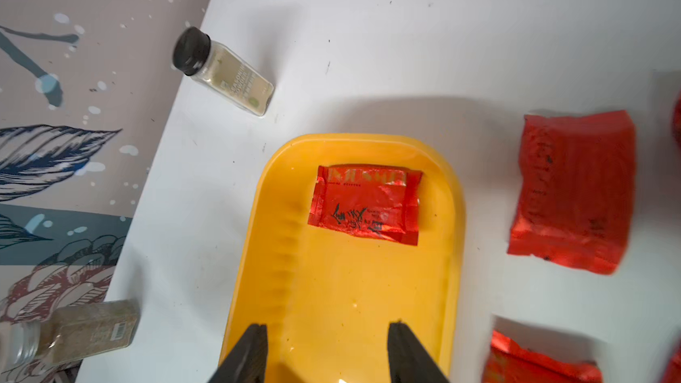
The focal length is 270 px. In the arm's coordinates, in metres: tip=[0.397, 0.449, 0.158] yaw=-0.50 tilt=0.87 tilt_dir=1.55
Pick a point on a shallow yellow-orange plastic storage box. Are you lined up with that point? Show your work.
Shallow yellow-orange plastic storage box: pixel (324, 284)
Where the gripper would land if it went straight down: (411, 299)
Gap right in the picture ≈ -0.077 m
Gap up in the picture ≈ 0.008 m
Picture right, in the arm's axes = (cos(yaw), sin(yaw)) = (cos(-0.50), sin(-0.50)) = (0.878, -0.479)
Picture up, in the arm's axes = (-sin(yaw), cos(yaw)) = (0.479, 0.878)
Move = gap right × picture right + gap up × picture up = -0.077 × (0.878, -0.479) + 0.008 × (0.479, 0.878) = (-0.064, 0.044) m
Target = tip + move = (0.397, 0.449) + (-0.064, 0.044) = (0.333, 0.493) m
Distance to move = √((-0.064)² + 0.044²) = 0.078 m
Lined up (within 0.02 m)? 0.078 ≥ 0.02, so no
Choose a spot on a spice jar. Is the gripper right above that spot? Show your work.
Spice jar: pixel (203, 57)
Where the gripper would land if it went straight down: (411, 299)
Gap right in the picture ≈ -0.159 m
Gap up in the picture ≈ 0.203 m
Picture right, in the arm's axes = (cos(yaw), sin(yaw)) = (cos(-0.50), sin(-0.50)) = (0.878, -0.479)
Picture up, in the arm's axes = (-sin(yaw), cos(yaw)) = (0.479, 0.878)
Move = gap right × picture right + gap up × picture up = -0.159 × (0.878, -0.479) + 0.203 × (0.479, 0.878) = (-0.042, 0.254) m
Target = tip + move = (0.397, 0.449) + (-0.042, 0.254) = (0.355, 0.703) m
Distance to move = √((-0.042)² + 0.254²) = 0.257 m
Lined up (within 0.02 m)? 0.257 ≥ 0.02, so no
